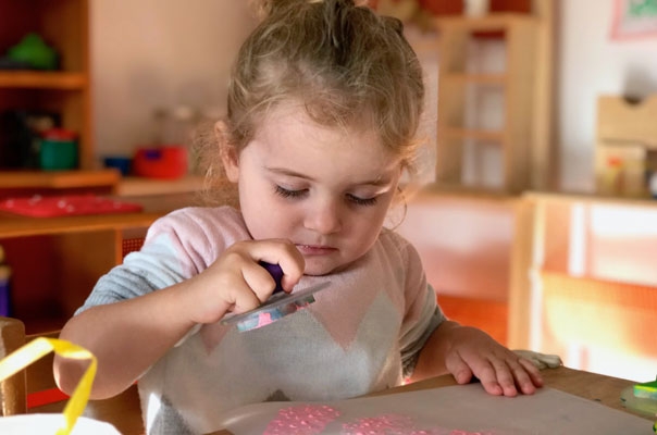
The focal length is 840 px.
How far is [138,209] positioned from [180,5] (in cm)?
227

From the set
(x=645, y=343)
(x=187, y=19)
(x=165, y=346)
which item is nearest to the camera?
(x=165, y=346)

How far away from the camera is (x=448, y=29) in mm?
3100

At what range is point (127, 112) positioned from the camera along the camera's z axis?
333cm

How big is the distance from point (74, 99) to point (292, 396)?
2396 millimetres

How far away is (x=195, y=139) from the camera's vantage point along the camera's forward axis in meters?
1.04

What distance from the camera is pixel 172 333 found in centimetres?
68

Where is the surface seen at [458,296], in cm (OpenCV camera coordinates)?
(51, 31, 333)

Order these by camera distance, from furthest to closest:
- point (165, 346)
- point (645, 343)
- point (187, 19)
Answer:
1. point (187, 19)
2. point (645, 343)
3. point (165, 346)

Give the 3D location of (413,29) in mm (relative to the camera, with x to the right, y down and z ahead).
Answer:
(346, -759, 3406)

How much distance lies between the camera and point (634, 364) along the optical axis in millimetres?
2840

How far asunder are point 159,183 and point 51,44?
0.64 metres

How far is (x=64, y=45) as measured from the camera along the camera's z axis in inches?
118

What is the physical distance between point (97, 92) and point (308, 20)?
2572mm

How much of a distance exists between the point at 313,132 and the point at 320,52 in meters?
0.08

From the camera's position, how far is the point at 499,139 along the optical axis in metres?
3.24

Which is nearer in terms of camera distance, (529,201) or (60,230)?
(60,230)

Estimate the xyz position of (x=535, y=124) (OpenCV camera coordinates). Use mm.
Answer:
(748, -336, 3039)

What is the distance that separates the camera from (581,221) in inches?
117

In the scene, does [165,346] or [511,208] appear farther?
[511,208]

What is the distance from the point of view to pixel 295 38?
2.68 feet

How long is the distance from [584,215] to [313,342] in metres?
2.31

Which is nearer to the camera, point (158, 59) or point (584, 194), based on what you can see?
point (584, 194)
